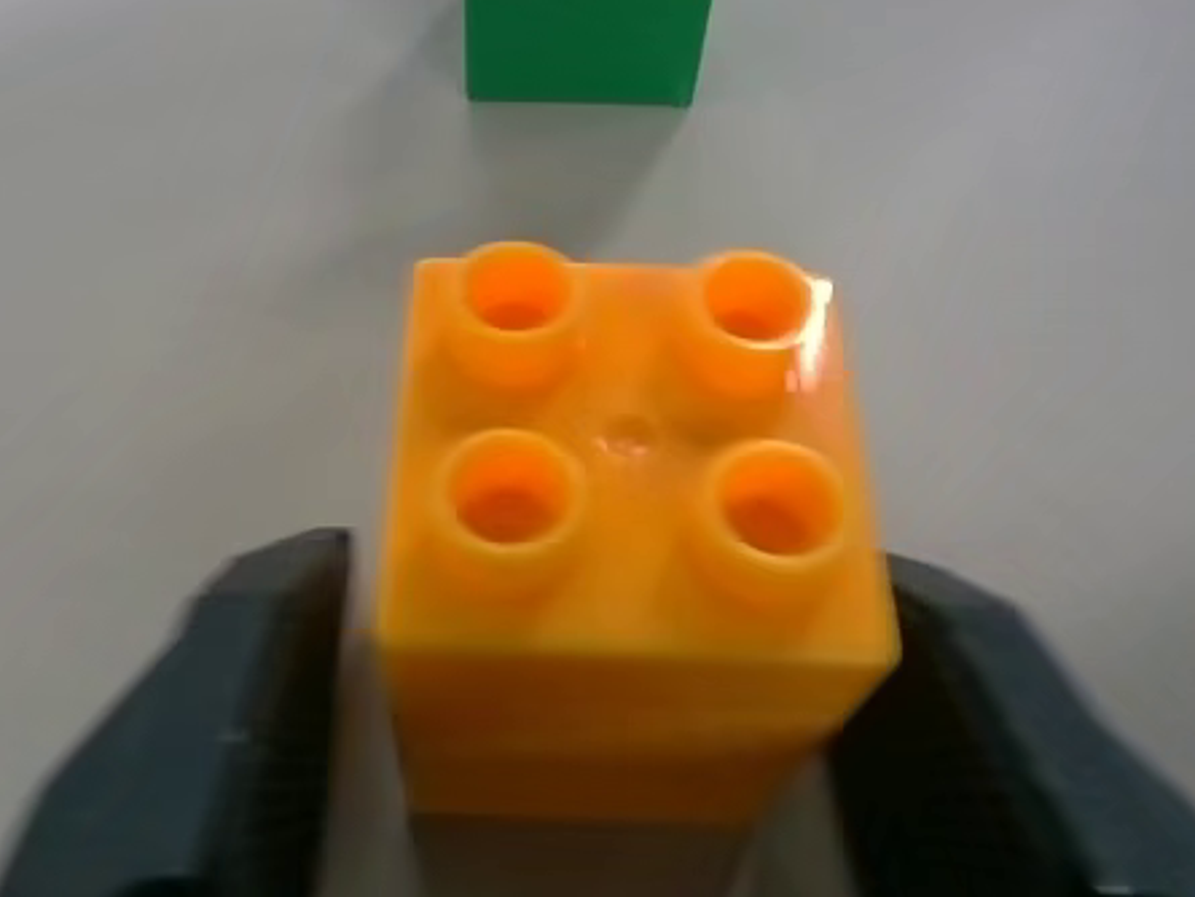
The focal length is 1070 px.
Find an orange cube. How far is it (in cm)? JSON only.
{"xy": [635, 613], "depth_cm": 7.1}
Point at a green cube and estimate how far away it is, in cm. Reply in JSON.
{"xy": [543, 41], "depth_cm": 14.0}
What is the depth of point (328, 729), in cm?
9.5
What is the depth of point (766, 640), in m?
0.070
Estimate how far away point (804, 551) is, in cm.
7.4
